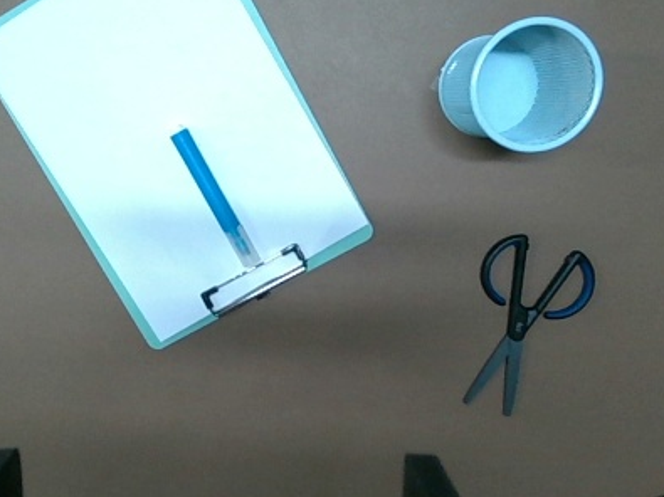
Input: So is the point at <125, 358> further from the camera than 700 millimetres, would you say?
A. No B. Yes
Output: A.
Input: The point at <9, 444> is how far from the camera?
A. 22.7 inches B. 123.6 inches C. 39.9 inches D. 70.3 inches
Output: A.
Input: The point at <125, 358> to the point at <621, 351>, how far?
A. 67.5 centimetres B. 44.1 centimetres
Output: B.
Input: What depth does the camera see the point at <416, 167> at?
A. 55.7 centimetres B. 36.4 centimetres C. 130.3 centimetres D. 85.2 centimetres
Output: A.
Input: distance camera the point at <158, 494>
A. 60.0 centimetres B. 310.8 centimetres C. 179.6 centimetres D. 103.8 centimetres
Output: A.
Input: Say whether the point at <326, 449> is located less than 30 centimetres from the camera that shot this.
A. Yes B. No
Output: B.
